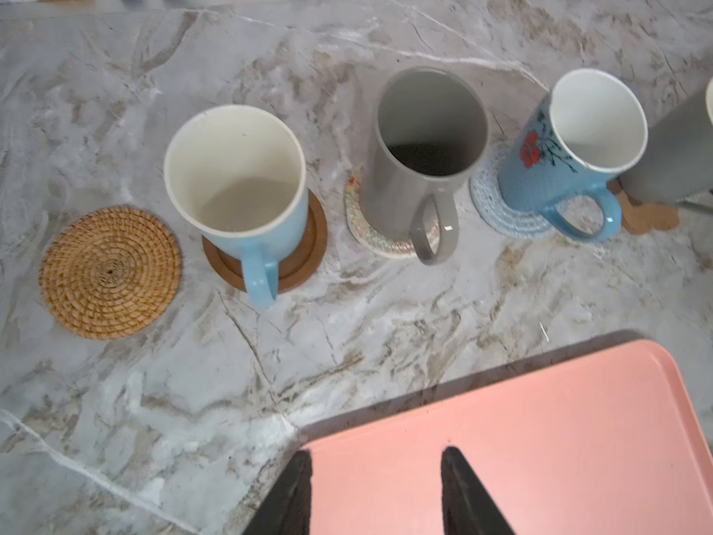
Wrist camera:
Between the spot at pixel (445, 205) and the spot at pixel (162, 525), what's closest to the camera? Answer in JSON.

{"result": "spot at pixel (445, 205)"}

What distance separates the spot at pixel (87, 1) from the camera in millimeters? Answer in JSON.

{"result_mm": 385}

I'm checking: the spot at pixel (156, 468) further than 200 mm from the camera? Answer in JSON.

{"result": true}

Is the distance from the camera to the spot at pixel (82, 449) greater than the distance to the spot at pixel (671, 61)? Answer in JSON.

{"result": false}

